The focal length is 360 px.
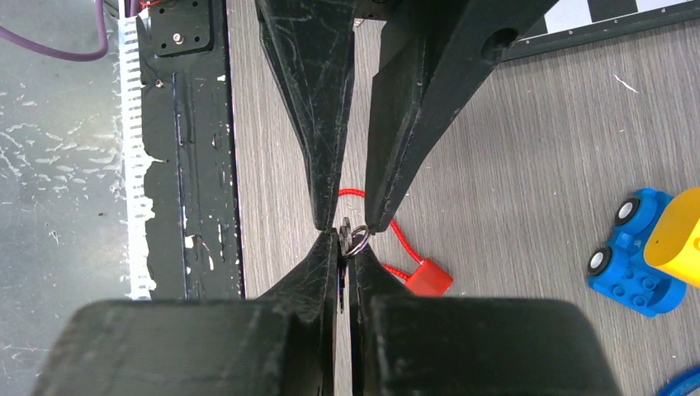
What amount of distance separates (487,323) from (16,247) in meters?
0.553

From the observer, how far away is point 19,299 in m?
0.406

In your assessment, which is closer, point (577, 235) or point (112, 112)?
point (577, 235)

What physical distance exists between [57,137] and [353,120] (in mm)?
347

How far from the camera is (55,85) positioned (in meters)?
0.413

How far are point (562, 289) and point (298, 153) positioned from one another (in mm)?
277

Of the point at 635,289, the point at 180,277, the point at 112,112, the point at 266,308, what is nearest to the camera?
the point at 266,308

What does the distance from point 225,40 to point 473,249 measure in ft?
1.101

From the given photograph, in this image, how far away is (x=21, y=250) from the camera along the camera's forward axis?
409mm

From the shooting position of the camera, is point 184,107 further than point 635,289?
Yes

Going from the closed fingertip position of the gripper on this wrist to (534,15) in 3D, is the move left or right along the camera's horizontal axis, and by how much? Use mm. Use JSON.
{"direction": "right", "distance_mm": 42}

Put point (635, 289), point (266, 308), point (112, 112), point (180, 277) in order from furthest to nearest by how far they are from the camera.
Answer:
point (112, 112) → point (180, 277) → point (635, 289) → point (266, 308)

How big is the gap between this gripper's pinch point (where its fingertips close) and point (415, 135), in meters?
0.063

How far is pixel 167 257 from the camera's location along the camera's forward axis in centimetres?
37.7

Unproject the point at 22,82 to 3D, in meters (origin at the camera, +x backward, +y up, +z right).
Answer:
(-0.421, 0.138, -0.392)

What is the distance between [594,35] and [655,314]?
0.236 m

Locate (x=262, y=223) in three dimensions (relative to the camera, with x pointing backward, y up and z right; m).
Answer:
(-0.365, -0.025, -0.091)

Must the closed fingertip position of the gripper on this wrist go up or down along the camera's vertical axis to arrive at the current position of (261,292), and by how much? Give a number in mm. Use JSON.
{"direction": "down", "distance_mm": 78}

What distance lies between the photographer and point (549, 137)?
322 millimetres

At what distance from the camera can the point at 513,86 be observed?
330 mm

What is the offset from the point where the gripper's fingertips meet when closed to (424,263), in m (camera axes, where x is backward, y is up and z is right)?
(-0.170, -0.041, 0.068)

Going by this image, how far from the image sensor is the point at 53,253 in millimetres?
401

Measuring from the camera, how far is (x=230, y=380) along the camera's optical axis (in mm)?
29

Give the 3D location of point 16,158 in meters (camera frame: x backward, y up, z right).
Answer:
(-0.417, 0.048, -0.395)

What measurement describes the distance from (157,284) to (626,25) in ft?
1.653

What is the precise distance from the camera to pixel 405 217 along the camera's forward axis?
0.340 meters
